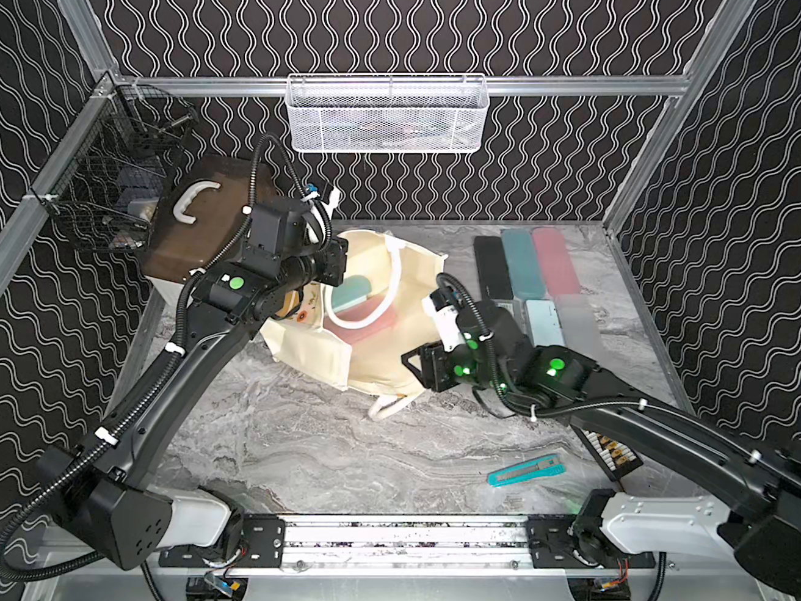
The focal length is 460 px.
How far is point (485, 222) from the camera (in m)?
1.26
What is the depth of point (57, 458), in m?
0.40
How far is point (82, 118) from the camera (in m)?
0.85
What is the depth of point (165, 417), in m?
0.43
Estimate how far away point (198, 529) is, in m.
0.59
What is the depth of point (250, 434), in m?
0.88
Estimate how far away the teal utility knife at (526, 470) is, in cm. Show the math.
True size ≈ 14.7 cm
Opposite edges: (487, 478), (565, 462)
Size in the image = √((565 - 487)² + (478 - 462)²) = 80 px
Depth = focal length · true size / size in the image = 460 · 14.7 / 80 = 84.5 cm
